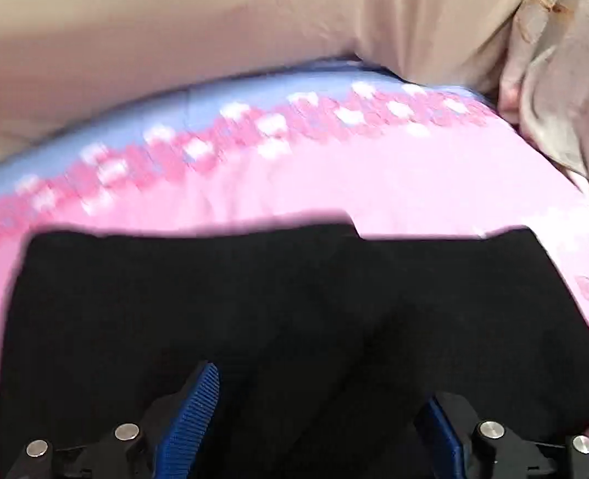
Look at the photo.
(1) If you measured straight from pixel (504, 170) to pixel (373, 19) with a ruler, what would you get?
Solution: about 275 millimeters
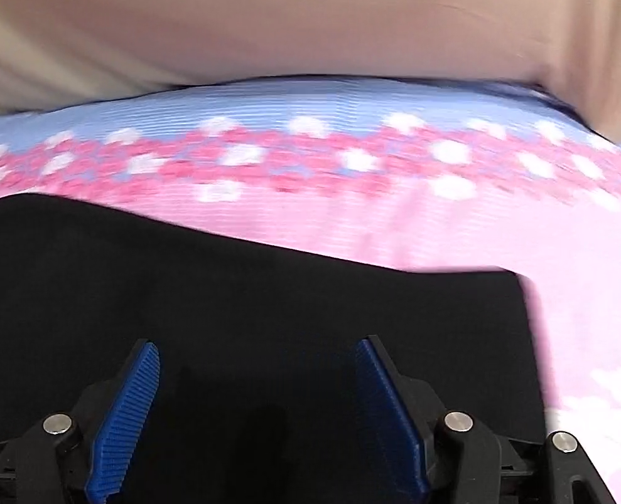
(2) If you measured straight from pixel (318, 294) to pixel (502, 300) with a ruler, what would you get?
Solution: about 118 millimeters
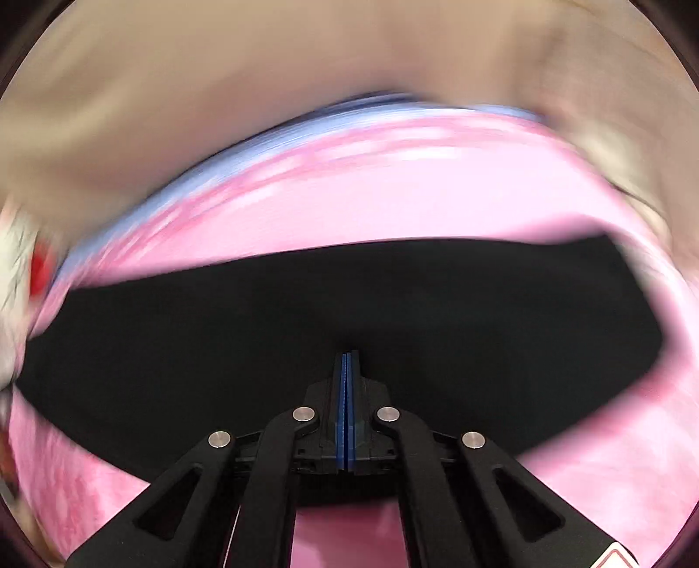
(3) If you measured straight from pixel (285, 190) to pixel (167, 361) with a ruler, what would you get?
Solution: about 224 millimeters
